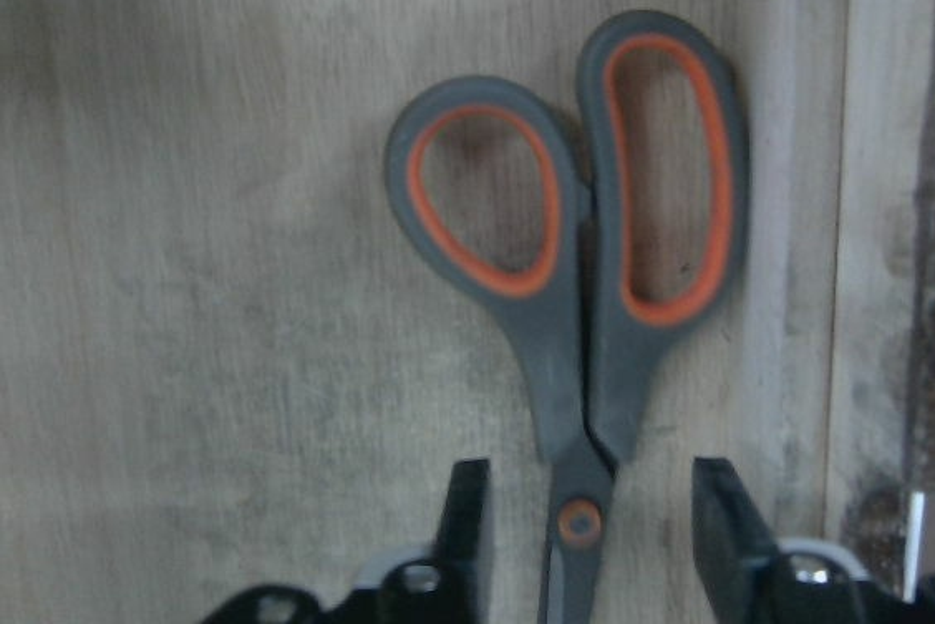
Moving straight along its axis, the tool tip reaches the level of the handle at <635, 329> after 2.5 centimeters.
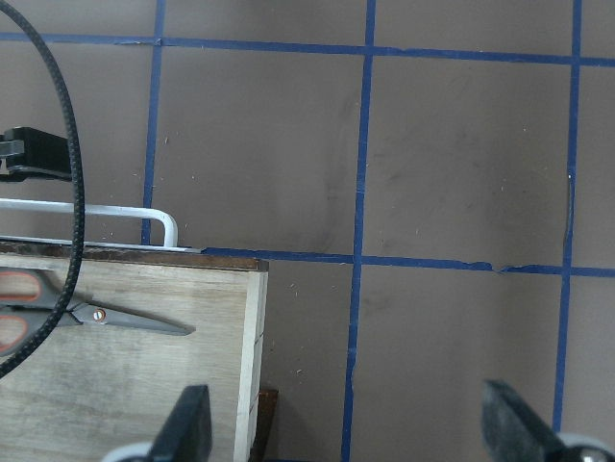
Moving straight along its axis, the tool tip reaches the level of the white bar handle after 21.3 centimeters.
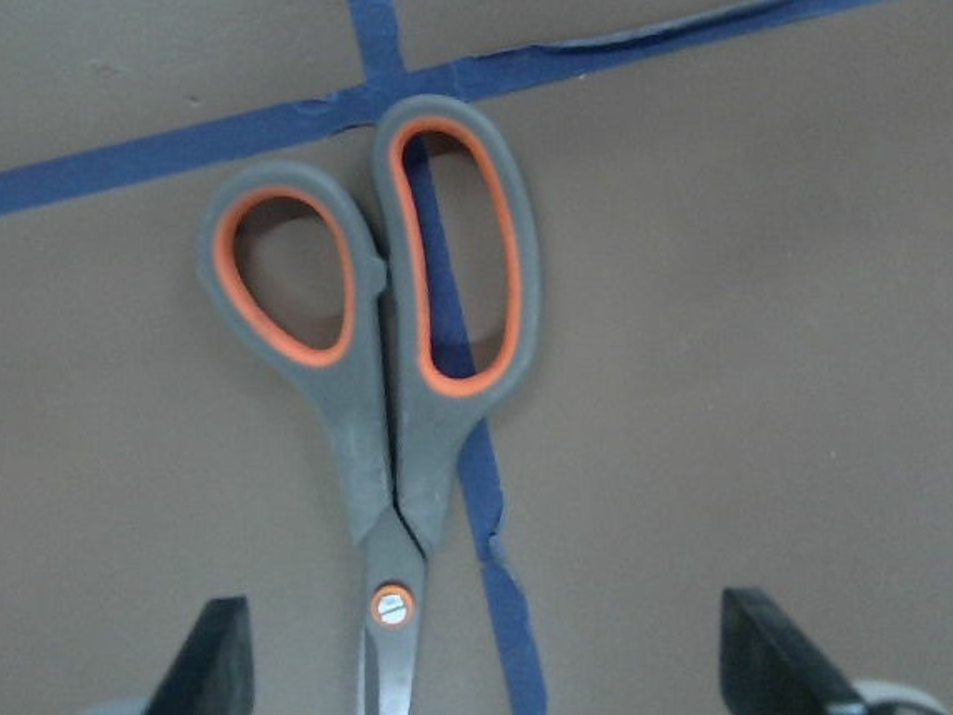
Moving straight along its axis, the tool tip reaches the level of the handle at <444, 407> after 2.5 centimeters.
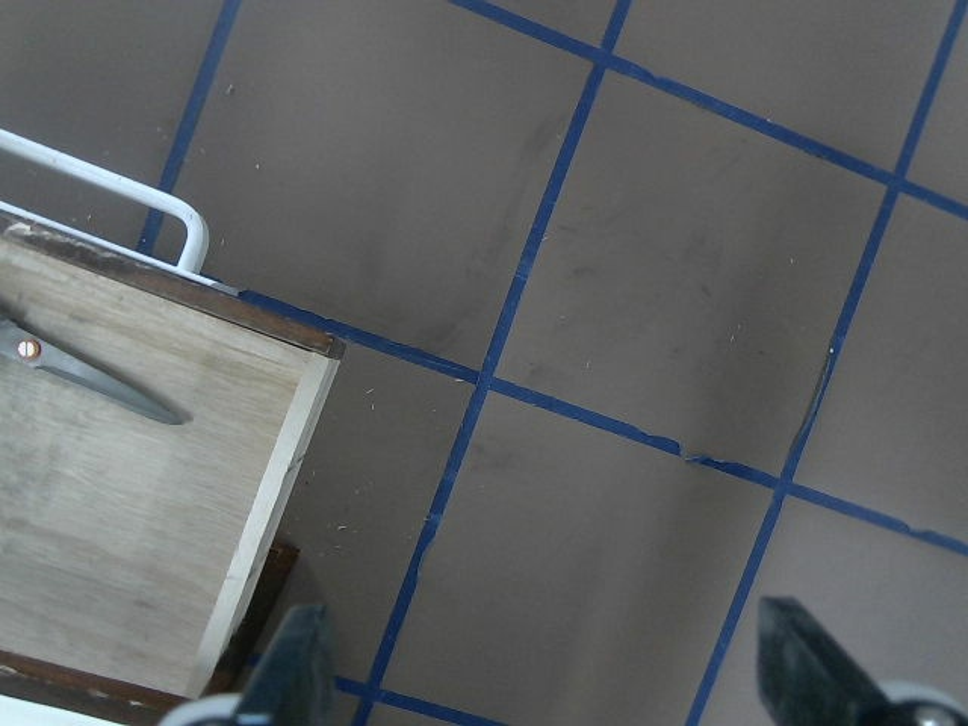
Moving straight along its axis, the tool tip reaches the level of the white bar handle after 17.1 centimeters.
